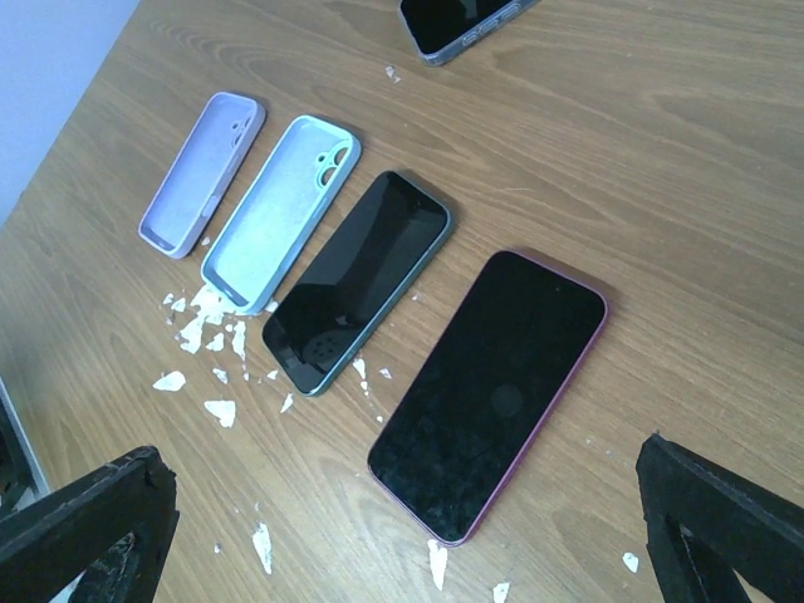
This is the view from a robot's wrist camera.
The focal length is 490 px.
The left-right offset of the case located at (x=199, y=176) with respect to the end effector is 0.182 m to the left.
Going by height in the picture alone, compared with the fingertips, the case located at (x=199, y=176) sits higher.
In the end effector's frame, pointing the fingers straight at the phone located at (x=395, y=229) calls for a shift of 0.006 m to the left and 0.023 m down.
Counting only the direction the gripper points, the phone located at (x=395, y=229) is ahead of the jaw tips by 0.225 m.
